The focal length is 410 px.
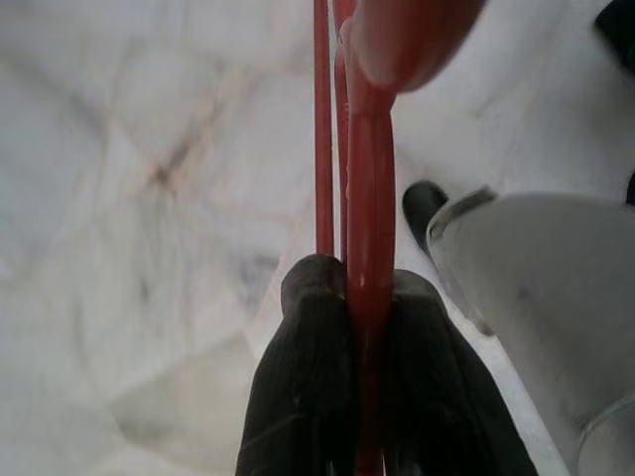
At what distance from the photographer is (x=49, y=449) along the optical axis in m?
0.86

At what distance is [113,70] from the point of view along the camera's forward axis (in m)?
0.76

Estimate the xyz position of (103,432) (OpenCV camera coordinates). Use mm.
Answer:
(-442, 401, 832)

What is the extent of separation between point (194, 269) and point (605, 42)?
0.73 m

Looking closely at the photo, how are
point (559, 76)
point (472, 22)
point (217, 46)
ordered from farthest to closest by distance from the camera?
point (217, 46), point (559, 76), point (472, 22)

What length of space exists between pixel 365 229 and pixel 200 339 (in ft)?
2.41

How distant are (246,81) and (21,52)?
0.54 metres

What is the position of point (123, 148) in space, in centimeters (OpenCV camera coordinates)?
(-36.6, -17.0, 75.8)

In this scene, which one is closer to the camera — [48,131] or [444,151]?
[444,151]

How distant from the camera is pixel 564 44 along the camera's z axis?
570mm

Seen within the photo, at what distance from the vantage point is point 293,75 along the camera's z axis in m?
0.67

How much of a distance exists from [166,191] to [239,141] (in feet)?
0.56

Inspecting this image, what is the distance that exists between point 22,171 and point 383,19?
1007 millimetres

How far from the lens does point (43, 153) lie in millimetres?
828

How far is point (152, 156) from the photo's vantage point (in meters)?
0.74

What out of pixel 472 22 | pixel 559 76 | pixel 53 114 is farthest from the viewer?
pixel 53 114

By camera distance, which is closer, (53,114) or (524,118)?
(524,118)

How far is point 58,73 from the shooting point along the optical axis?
81.5cm

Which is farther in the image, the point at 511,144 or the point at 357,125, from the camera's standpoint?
the point at 511,144

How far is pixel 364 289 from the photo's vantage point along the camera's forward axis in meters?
0.07

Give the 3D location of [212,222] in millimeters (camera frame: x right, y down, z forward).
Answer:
(-187, -28, 716)

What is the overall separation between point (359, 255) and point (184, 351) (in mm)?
761

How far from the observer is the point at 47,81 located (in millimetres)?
825
